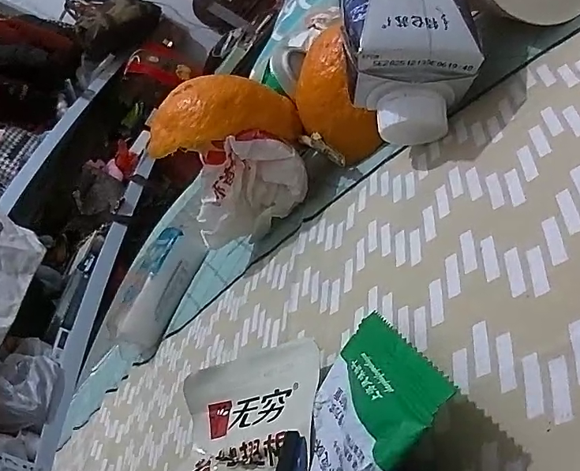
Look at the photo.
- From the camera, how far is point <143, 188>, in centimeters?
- It's about 170.9 centimeters away.
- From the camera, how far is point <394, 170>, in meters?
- 0.209 meters, roughly.
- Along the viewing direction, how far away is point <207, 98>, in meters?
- Somewhere near 0.248 meters.
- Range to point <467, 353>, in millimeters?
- Point <467, 353> sits about 122 millimeters away.
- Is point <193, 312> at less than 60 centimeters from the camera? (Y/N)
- Y
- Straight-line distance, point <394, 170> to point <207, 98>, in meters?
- Best guess: 0.107 meters.
